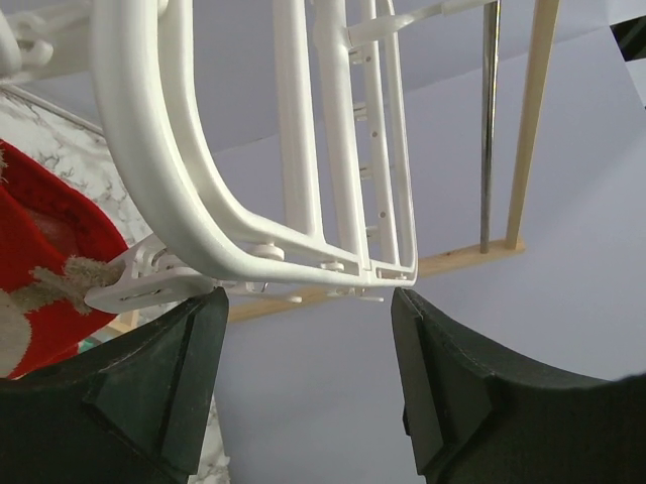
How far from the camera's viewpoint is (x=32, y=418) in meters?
0.05

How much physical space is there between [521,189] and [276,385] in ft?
2.13

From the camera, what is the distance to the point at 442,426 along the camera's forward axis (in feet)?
0.28

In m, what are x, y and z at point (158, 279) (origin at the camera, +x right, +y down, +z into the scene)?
(-0.052, 0.010, 0.123)

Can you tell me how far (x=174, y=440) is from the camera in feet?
0.32

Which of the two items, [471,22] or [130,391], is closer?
[130,391]

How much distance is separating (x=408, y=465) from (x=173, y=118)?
2.757 ft

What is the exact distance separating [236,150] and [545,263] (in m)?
0.69

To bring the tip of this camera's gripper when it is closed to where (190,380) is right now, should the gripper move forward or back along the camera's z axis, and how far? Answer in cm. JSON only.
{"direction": "back", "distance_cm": 4.2}

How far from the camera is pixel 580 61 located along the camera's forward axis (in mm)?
745

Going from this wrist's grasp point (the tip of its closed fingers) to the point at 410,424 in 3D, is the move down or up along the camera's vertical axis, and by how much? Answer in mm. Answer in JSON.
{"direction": "down", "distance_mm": 35}

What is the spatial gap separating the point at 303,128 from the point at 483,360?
3.76 inches

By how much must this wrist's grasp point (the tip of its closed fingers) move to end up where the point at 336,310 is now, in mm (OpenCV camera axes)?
(28, 113, 677)

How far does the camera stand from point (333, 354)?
2.688 feet

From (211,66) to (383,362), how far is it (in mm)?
623

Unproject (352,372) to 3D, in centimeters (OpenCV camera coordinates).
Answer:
(5.4, 25.6, 80.6)

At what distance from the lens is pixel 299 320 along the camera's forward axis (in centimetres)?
84.5

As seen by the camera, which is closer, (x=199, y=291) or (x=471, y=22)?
(x=199, y=291)

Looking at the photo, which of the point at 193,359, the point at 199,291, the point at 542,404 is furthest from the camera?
the point at 199,291

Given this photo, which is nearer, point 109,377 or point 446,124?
point 109,377

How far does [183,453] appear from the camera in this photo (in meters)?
0.10

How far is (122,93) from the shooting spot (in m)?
0.07

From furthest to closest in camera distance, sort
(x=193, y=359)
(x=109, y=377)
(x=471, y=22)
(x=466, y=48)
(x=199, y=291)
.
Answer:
(x=466, y=48)
(x=471, y=22)
(x=199, y=291)
(x=193, y=359)
(x=109, y=377)

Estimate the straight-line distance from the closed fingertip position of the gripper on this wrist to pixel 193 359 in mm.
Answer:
51

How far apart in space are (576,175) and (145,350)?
2.722 ft

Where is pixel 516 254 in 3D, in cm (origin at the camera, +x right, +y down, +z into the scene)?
(24.0, 1.0, 49.8)

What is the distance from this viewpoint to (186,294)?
0.430ft
